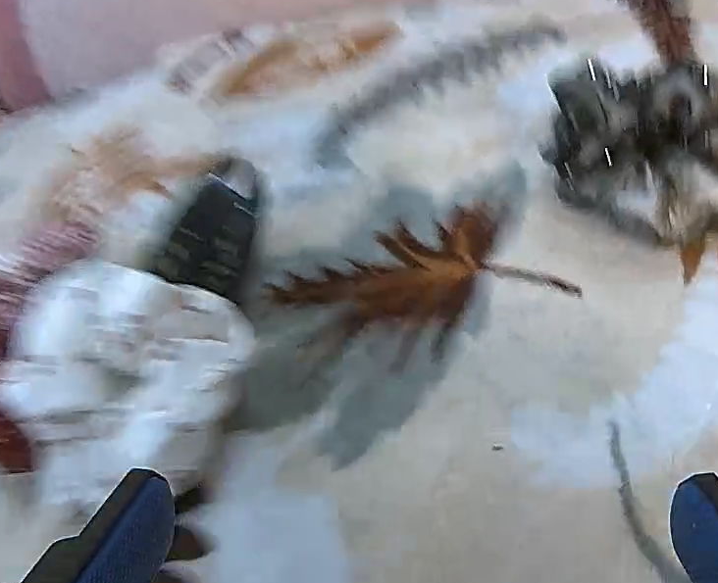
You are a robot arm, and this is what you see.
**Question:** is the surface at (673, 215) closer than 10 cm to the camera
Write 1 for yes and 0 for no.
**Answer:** 0

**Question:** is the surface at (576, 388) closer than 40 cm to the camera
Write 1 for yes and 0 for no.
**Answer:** 1

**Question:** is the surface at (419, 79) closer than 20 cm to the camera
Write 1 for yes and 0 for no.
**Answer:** 0

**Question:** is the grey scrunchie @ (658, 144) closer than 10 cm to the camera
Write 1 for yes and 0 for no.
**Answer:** 0

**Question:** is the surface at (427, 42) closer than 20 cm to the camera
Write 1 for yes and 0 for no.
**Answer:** 0

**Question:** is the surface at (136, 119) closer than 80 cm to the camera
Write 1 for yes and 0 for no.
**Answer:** 1

